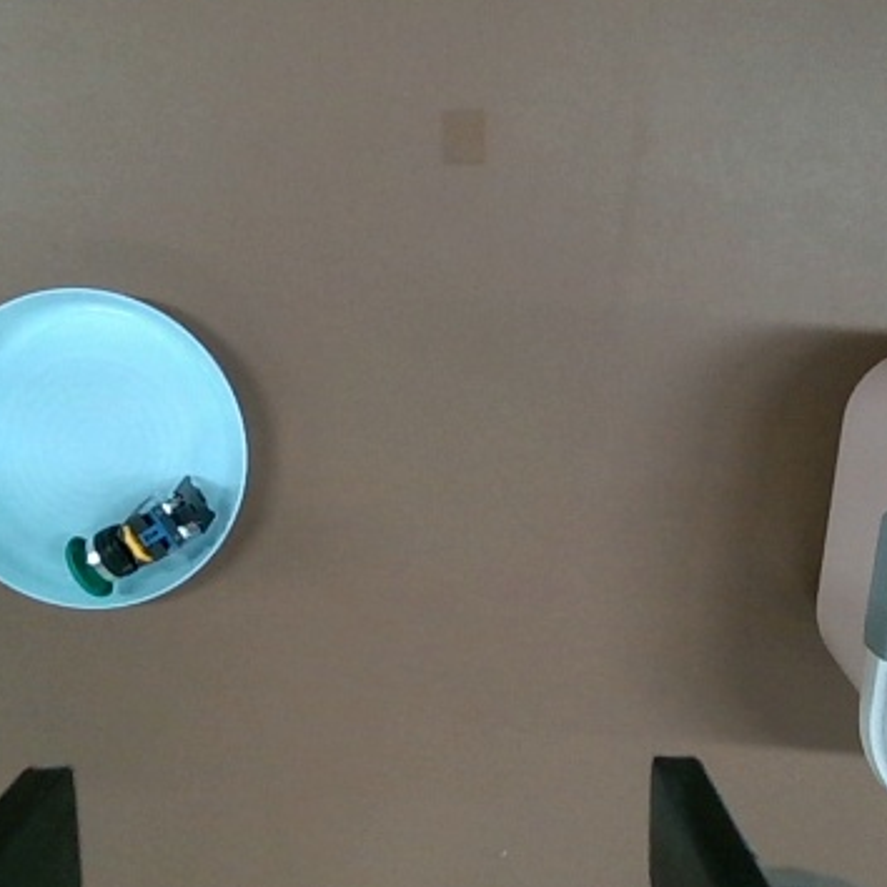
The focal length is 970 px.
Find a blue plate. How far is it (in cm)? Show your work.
Pixel: (51, 432)
Edges: (85, 289), (85, 607)
Apparent size = 607 - 289 = 318 px
Actual size ~ 18.1 cm
Distance = focal length * actual size / apparent size = 970 * 18.1 / 318 = 55.2 cm
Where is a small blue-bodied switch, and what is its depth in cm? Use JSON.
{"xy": [151, 529], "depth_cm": 53.1}
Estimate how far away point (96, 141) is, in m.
0.534
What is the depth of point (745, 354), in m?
0.550
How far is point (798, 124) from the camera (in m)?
0.530
